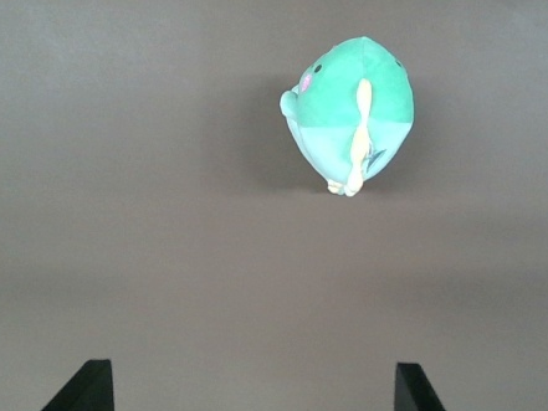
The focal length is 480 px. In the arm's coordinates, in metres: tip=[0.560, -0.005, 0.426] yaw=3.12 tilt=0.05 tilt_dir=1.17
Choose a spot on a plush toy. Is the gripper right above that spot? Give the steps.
Plush toy: at (349, 109)
Going straight down, the gripper lands at: (284, 191)
Error right in the picture ≈ 0.059 m
Error up in the picture ≈ 0.093 m
Picture right, in the arm's axes = (cos(yaw), sin(yaw)) = (cos(3.12), sin(3.12)) = (-1.000, 0.022)
Picture up, in the arm's axes = (-sin(yaw), cos(yaw)) = (-0.022, -1.000)
Move = error right · picture right + error up · picture up = 0.059 · (-1.000, 0.022) + 0.093 · (-0.022, -1.000) = (-0.061, -0.092) m
New position = tip + move = (0.560, -0.005) + (-0.061, -0.092) = (0.499, -0.097) m
Distance to move = √((-0.061)² + (-0.092)²) = 0.110 m
Lined up (within 0.02 m)? 0.110 ≥ 0.02, so no
